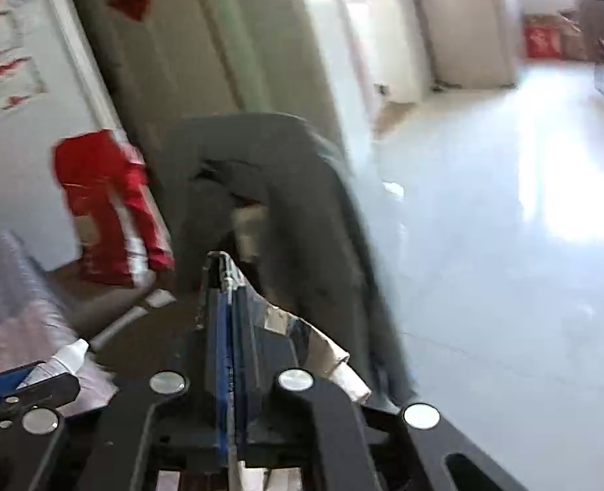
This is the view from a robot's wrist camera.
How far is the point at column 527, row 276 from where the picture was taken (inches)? Approximately 49.4 inches
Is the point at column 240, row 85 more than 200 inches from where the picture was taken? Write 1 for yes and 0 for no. 0
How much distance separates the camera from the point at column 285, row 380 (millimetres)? Approximately 81 millimetres
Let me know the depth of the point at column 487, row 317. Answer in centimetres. Approximately 117.6 centimetres
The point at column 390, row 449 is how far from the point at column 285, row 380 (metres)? Approximately 0.026 metres
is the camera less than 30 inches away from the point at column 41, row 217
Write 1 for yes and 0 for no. 0
